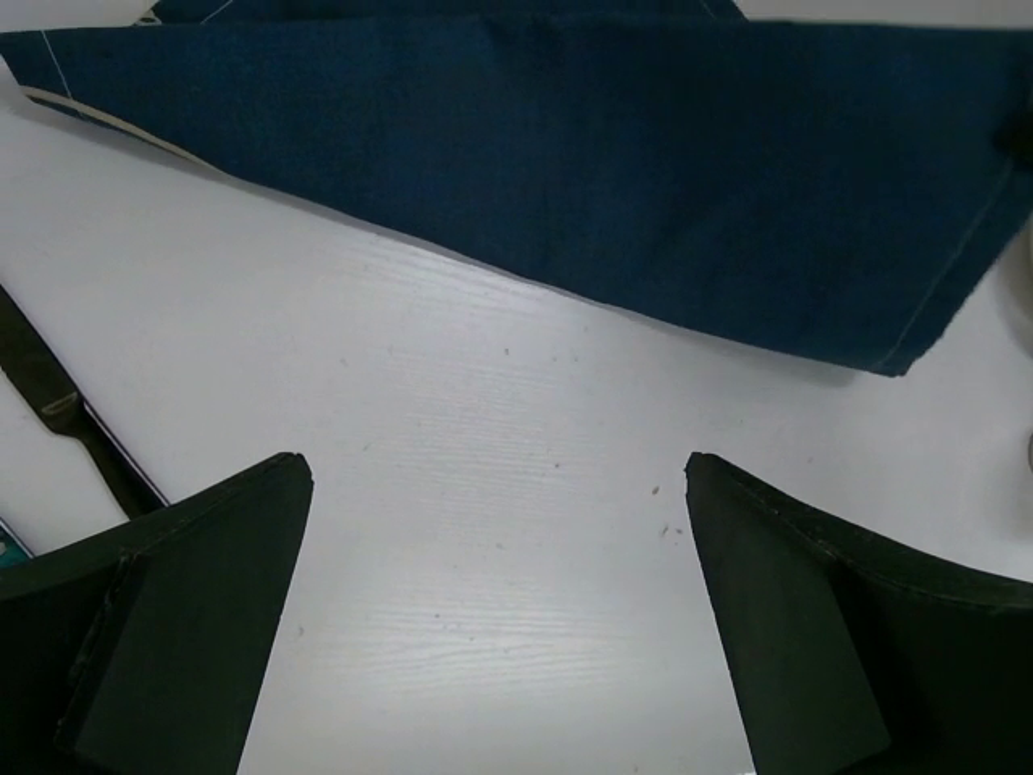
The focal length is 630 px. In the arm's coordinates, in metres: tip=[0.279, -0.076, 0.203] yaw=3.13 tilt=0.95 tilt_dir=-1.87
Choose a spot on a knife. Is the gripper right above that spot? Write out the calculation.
Knife: at (34, 370)
Where the gripper would land: (374, 429)
Gap right in the picture ≈ -0.147 m
Gap up in the picture ≈ 0.030 m
Picture right, in the arm's axes = (cos(yaw), sin(yaw)) = (cos(3.13), sin(3.13)) = (-1.000, 0.012)
Picture up, in the arm's axes = (-sin(yaw), cos(yaw)) = (-0.012, -1.000)
Move = gap right × picture right + gap up × picture up = -0.147 × (-1.000, 0.012) + 0.030 × (-0.012, -1.000) = (0.147, -0.032) m
Goal = tip + move = (0.279, -0.076) + (0.147, -0.032) = (0.426, -0.108) m
Length of the move = √(0.147² + (-0.032)²) = 0.150 m
Lined up (within 0.02 m)? 0.150 ≥ 0.02, so no
